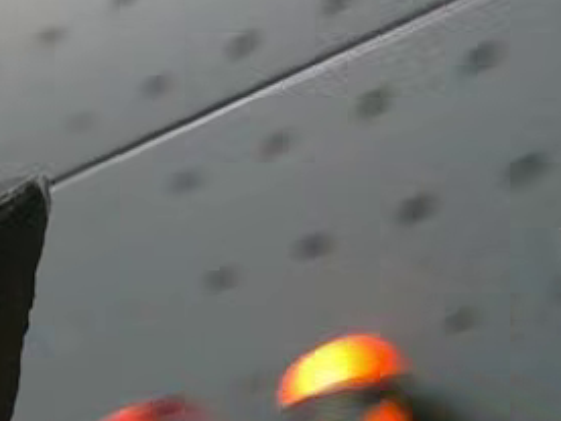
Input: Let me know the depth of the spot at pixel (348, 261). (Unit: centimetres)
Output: Estimated at 19.6 centimetres.
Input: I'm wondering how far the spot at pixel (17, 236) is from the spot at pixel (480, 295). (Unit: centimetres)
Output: About 12.2 centimetres apart.
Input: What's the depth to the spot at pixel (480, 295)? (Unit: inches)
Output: Estimated at 7.3 inches.
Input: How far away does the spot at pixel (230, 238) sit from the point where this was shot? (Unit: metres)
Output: Depth: 0.208 metres.
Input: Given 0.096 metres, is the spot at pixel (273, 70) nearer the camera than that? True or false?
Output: False.
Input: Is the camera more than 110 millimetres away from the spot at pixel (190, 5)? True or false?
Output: True.
